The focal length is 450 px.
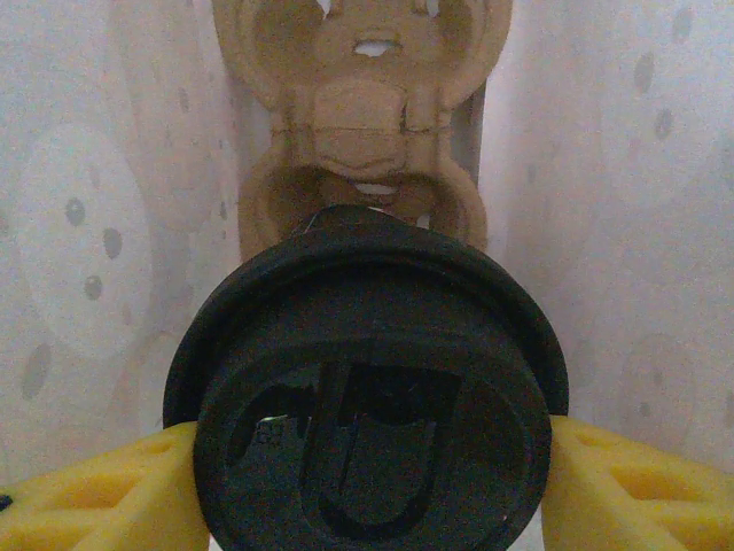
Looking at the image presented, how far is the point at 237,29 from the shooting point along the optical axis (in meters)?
0.155

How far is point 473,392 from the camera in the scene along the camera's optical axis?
7.5cm

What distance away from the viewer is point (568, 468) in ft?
0.253

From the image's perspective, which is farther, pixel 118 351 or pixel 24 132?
pixel 118 351

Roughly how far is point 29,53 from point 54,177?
0.021m

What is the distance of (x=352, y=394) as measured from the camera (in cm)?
7.5

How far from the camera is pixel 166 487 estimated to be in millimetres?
72

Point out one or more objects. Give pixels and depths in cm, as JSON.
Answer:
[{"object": "coffee", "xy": [373, 425], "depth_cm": 7.7}]

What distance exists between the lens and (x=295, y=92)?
0.164 meters

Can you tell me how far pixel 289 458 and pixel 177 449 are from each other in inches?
0.80

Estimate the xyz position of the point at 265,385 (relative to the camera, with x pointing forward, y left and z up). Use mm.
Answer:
(73, 17, -18)

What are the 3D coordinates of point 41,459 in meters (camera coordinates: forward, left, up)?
(0.085, 0.062, -0.035)

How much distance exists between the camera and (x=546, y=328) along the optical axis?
0.091 meters

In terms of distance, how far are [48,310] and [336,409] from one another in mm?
59

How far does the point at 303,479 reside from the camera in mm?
79

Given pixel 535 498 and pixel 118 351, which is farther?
pixel 118 351

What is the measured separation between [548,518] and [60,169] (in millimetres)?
117
